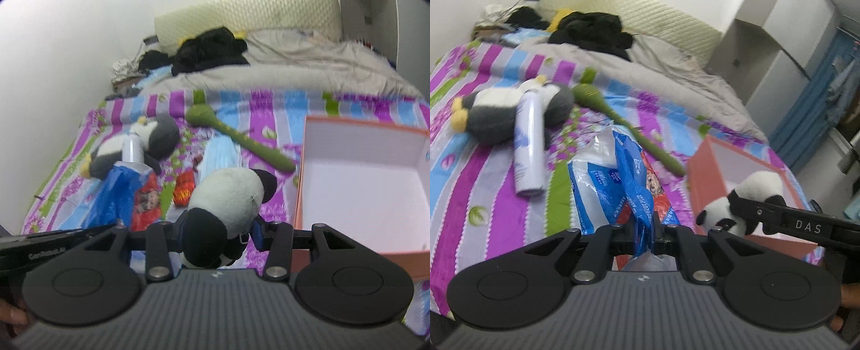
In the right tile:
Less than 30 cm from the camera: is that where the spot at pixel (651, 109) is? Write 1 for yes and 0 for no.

0

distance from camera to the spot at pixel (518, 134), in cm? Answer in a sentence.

The depth of the spot at pixel (518, 134) is 31.8 cm.

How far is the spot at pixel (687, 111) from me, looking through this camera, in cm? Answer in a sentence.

Seen from the camera, the spot at pixel (687, 111) lies at a depth of 76.6 cm.

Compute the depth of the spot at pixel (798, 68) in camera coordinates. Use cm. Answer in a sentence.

The distance between the lens and the spot at pixel (798, 68) is 152.9 cm.

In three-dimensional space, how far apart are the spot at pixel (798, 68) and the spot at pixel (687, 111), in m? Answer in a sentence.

The segment joining the spot at pixel (798, 68) and the spot at pixel (687, 111) has a length of 1.942 m.

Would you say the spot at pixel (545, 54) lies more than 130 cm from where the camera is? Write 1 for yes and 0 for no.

0

